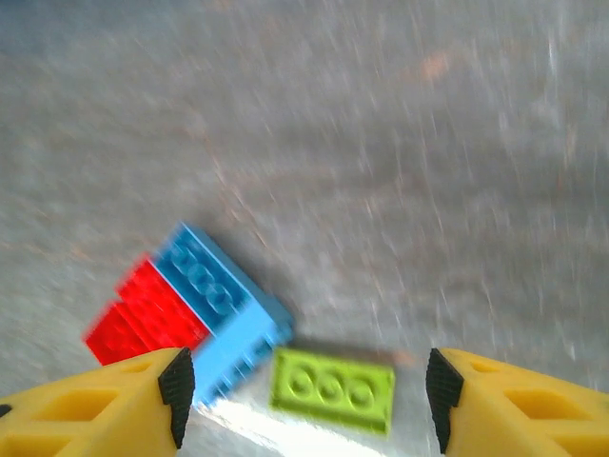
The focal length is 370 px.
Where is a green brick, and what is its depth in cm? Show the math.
Position in the image: (332, 389)
Endpoints: (271, 379), (392, 402)
Size in the image = √((392 - 271)² + (402 - 379)²) = 123 px
Physical size ≈ 6.4 cm
Depth = focal length · physical size / size in the image = 370 · 6.4 / 123 = 19.3 cm
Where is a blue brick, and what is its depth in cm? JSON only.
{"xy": [219, 295], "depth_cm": 20.9}
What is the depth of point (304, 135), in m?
0.23
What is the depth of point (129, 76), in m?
0.28
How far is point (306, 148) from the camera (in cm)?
23.2
